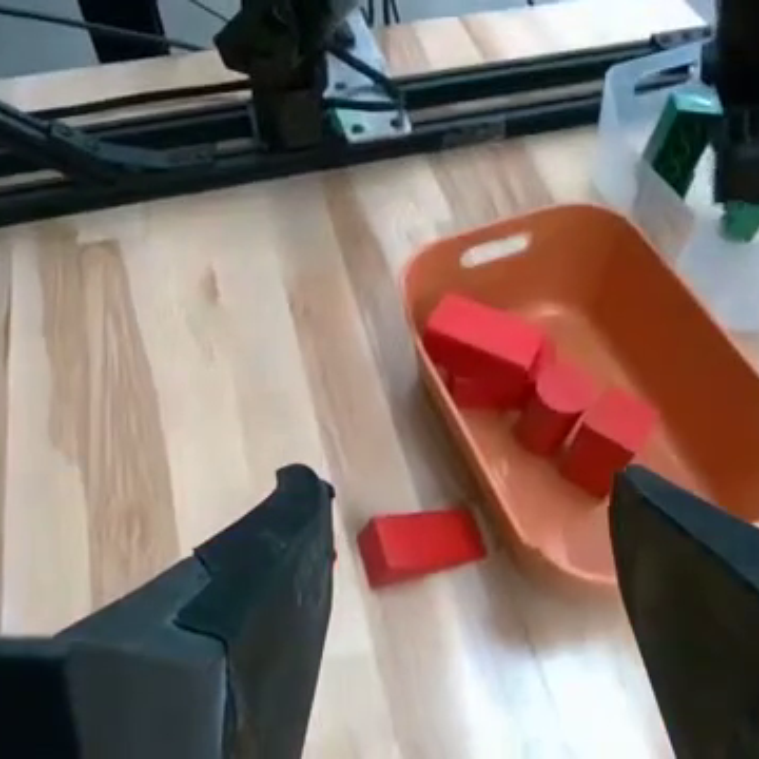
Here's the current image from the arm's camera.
<question>Any idea how wide the lone red block @ (x=422, y=542) is?</question>
<answer>3.2 cm</answer>
<question>How long would a straight line from the orange bin @ (x=728, y=456) to the lone red block @ (x=422, y=542) be?</question>
<answer>17.2 cm</answer>
<question>What is the length of the lone red block @ (x=422, y=542) at its widest or tallest, whichever is longer?</question>
<answer>6.6 cm</answer>
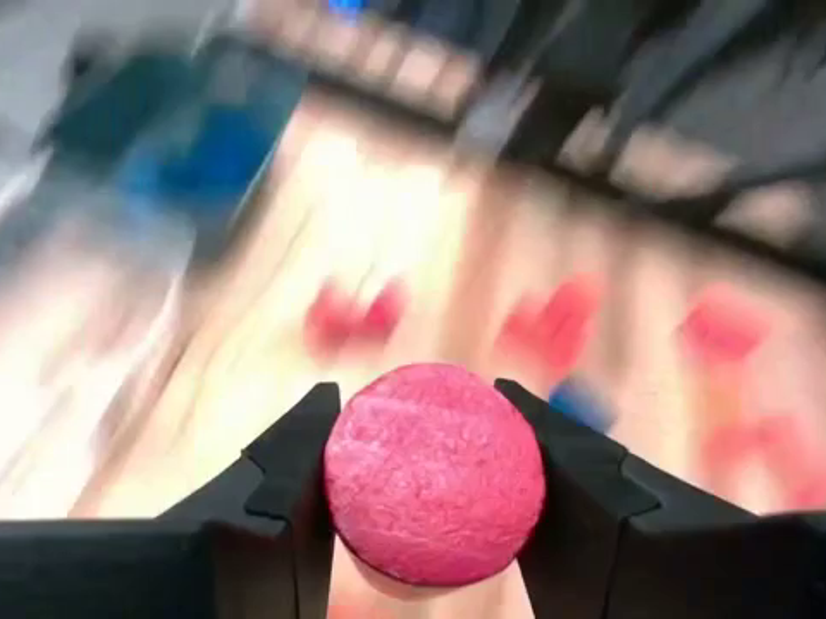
<question>Any idea how wide the red block @ (x=434, y=473) is?</question>
<answer>3.0 cm</answer>
